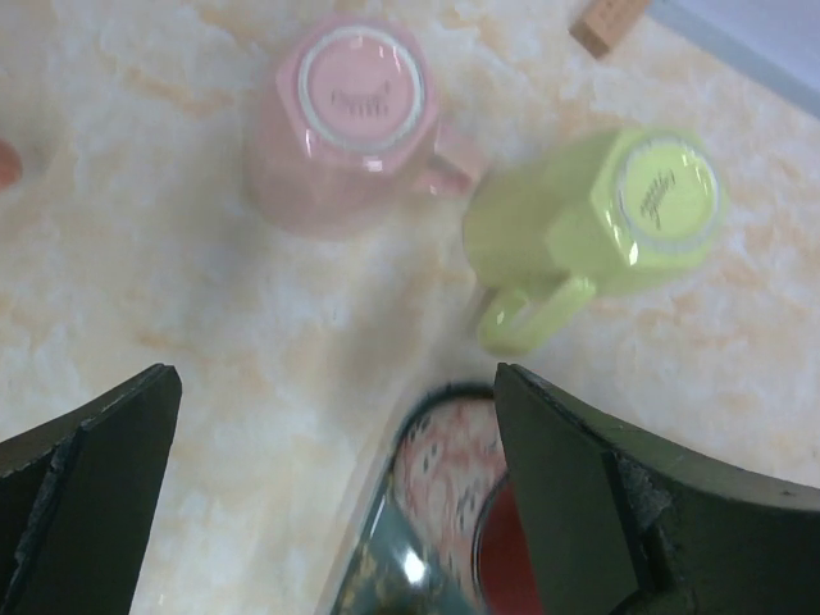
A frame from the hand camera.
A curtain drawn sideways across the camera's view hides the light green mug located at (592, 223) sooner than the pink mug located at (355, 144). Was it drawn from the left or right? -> right
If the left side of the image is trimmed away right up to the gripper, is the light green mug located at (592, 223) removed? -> no
